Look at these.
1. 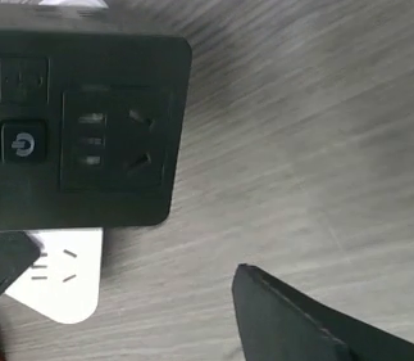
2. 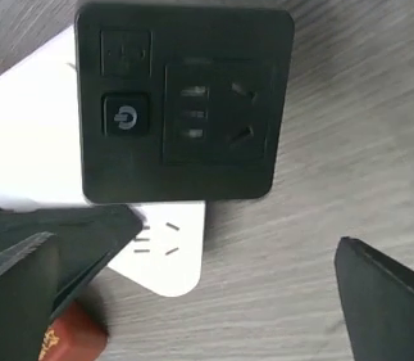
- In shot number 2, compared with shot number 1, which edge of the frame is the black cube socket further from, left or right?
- left
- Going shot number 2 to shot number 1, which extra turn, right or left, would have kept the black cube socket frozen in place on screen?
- left
